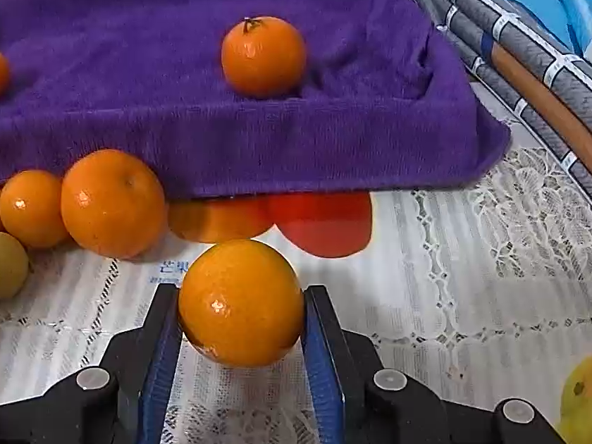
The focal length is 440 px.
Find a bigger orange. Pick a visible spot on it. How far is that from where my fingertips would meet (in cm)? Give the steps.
Where the fingertips would meet: at (245, 307), depth ≈ 12.9 cm
Bigger orange: at (113, 205), depth ≈ 14.3 cm
Forward = object depth - fingertip depth = 14.3 - 12.9 = 1.4 cm
Right of the fingertips ≈ -4.4 cm
Down from the fingertips ≈ -3.0 cm
Straight-line distance = √(forward² + right² + down²) = √(1.4² + (-4.4)² + (-3.0)²) = 5.5 cm
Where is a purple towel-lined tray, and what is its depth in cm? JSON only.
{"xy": [113, 56], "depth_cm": 26.3}
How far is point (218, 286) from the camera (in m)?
0.104
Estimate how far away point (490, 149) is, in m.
0.184
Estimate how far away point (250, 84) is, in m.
0.207
